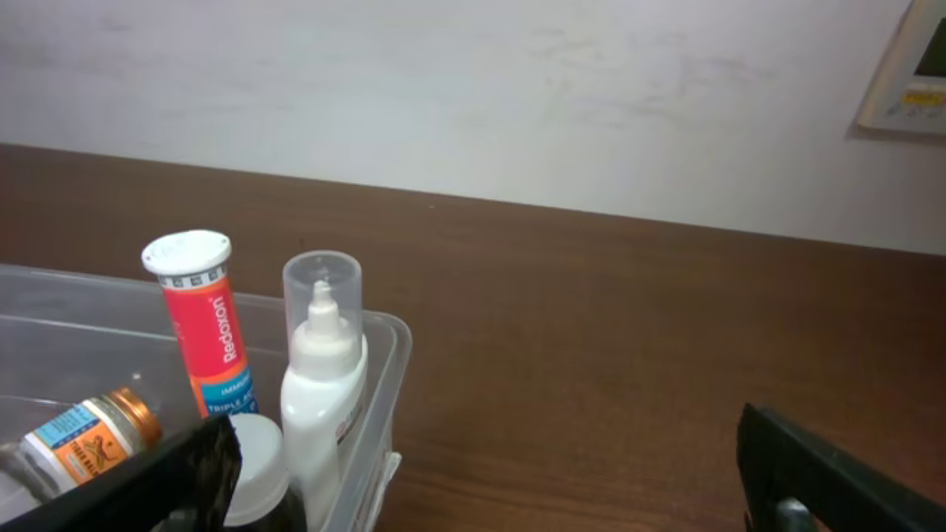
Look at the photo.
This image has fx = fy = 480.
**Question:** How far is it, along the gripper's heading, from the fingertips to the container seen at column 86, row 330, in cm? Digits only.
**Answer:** 15.5

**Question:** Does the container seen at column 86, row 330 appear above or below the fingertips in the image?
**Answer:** above

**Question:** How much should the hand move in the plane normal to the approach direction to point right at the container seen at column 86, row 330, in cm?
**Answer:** left: 21.7, then down: 7.4

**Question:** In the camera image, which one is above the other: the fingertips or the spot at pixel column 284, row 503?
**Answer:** the fingertips

